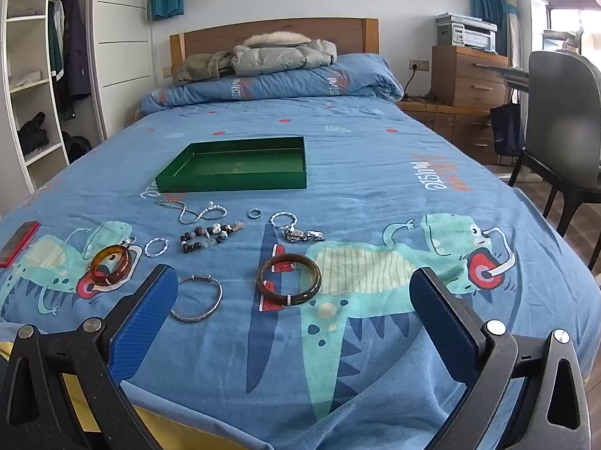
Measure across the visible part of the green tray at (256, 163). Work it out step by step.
Real size ≈ 31.3 cm
Opposite edges: (166, 167), (305, 162)
Size in pixels = √((305 − 166)² + (167 − 162)²) = 139 px
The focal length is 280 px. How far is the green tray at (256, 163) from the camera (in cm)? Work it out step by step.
Distance = focal length × real size / size in pixels = 280 × 31.3 / 139 = 63.1 cm
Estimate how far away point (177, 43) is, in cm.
177.8
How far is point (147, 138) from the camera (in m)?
0.923
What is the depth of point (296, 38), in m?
1.553
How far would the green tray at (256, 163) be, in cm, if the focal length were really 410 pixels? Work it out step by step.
Distance = focal length × real size / size in pixels = 410 × 31.3 / 139 = 92.3 cm
